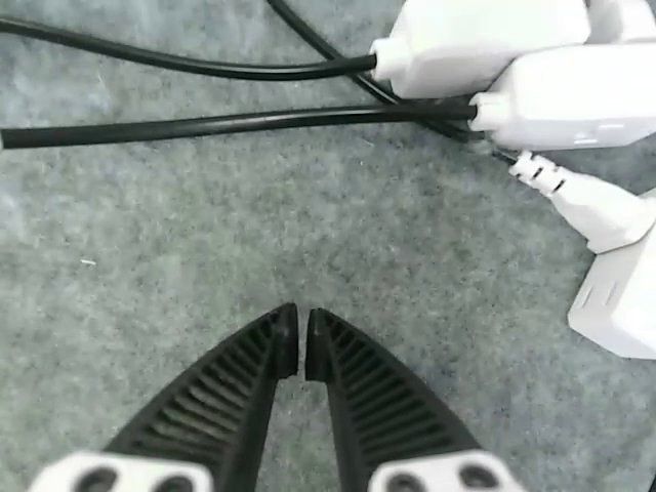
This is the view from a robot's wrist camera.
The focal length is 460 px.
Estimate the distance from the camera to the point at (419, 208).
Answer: The depth is 5.7 inches.
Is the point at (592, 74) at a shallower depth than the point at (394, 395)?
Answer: nope
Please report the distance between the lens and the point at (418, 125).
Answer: 5.8 inches.
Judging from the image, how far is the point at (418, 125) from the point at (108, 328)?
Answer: Roughly 4.4 inches in a straight line.
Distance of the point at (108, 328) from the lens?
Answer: It's roughly 5.3 inches from the lens.
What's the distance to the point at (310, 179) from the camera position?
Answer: It's 5.6 inches away.
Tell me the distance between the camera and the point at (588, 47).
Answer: 4.7 inches.
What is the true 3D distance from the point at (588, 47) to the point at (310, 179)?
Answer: 3.2 inches or so.
